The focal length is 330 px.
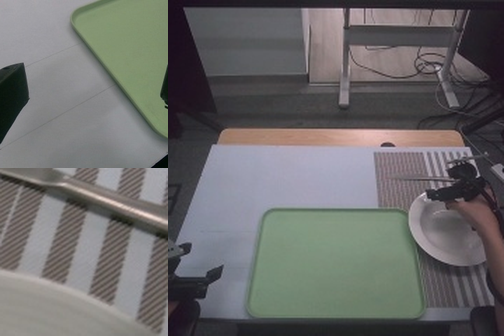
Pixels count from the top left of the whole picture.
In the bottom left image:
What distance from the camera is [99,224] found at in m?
0.16

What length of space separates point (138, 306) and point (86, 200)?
0.06 meters

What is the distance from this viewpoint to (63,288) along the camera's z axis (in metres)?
0.11

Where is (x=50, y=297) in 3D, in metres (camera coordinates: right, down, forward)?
(-0.012, 0.016, 0.112)

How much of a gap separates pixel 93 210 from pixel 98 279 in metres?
0.04

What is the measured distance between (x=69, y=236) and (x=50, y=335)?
60 millimetres

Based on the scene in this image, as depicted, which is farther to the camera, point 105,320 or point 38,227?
point 38,227

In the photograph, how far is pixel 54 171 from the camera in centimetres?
16.4

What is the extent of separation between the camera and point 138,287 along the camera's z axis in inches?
6.18

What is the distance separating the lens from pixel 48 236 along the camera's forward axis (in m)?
0.16

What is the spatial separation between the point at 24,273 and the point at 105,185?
0.202ft

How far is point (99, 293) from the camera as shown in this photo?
152mm

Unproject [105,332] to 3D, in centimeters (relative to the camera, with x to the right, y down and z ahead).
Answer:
(0.7, 2.7, 11.4)

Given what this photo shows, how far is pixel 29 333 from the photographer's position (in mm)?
109

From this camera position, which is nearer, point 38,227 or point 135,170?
point 38,227

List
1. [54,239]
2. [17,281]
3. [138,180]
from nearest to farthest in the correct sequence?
[17,281] < [54,239] < [138,180]

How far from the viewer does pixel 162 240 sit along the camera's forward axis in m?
0.17
